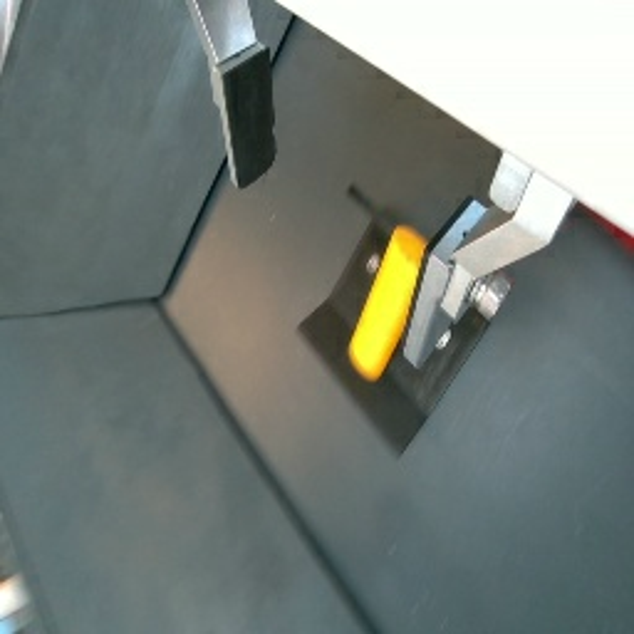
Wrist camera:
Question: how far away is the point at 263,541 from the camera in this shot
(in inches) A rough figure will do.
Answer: 14 in.

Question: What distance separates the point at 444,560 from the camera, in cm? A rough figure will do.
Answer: 32 cm.

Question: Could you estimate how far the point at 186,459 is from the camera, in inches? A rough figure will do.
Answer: 15 in.

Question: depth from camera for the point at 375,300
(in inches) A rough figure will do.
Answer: 11 in.

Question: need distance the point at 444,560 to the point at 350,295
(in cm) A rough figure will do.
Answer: 19 cm.

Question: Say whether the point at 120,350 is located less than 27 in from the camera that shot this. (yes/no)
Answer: Yes.

